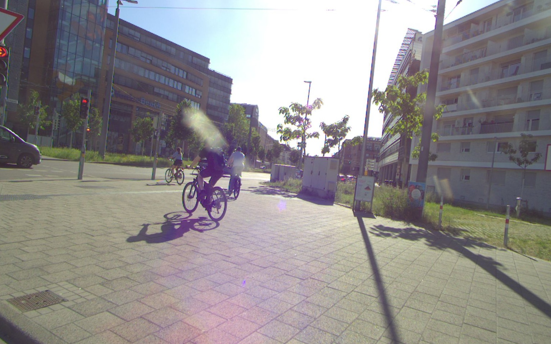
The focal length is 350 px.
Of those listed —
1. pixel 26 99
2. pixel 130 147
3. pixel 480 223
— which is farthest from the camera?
pixel 130 147

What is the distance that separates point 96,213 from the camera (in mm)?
7395

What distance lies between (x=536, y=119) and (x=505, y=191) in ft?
24.2

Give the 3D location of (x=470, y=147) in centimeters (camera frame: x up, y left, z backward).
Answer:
(264, -2225, -3995)

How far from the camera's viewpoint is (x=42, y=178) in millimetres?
13875

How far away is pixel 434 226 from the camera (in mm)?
10388

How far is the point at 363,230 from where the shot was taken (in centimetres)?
857

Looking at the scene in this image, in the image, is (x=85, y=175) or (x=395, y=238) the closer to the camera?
(x=395, y=238)

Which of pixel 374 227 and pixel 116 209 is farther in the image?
pixel 374 227

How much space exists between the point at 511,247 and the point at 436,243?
2078 mm

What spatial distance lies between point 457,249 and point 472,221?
795 cm

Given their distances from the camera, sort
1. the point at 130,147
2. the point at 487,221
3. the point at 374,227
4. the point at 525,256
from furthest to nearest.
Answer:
the point at 130,147
the point at 487,221
the point at 374,227
the point at 525,256

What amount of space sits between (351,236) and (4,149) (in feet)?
50.1

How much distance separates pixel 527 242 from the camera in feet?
30.6

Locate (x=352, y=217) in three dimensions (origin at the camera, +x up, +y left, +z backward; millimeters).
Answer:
(-1346, -2382, -10935)

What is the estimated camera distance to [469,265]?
239 inches

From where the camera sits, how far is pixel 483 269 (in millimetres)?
5846

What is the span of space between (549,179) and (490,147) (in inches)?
272

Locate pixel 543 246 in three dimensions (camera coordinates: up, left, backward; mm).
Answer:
(-1807, -6770, -8791)

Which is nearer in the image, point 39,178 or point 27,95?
point 39,178

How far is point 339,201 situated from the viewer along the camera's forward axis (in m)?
15.7

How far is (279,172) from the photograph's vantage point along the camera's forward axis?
1053 inches

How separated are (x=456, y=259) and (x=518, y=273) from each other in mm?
966
